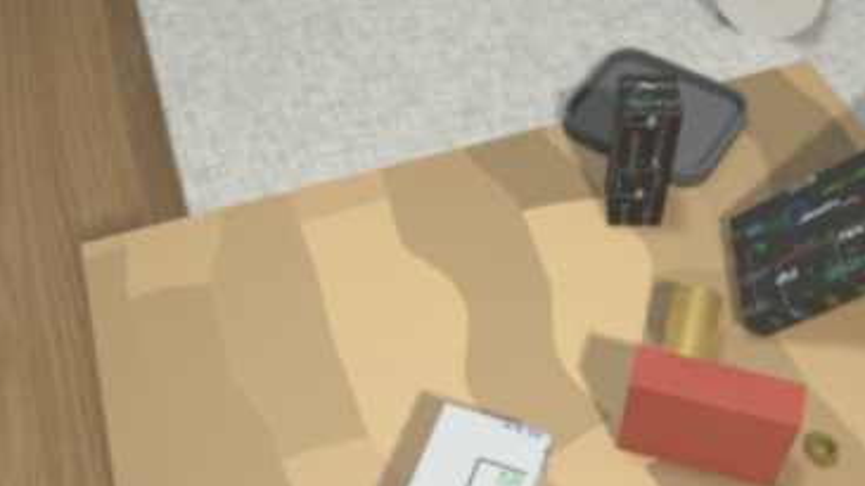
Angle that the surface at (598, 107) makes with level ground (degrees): 1 deg
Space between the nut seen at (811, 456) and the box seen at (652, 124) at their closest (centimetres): 14.2 cm
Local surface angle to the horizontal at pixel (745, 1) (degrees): 90 deg
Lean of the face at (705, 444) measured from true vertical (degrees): 0 deg
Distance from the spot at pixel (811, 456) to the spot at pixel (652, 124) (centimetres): 17.2 cm
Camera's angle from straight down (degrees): 39 deg
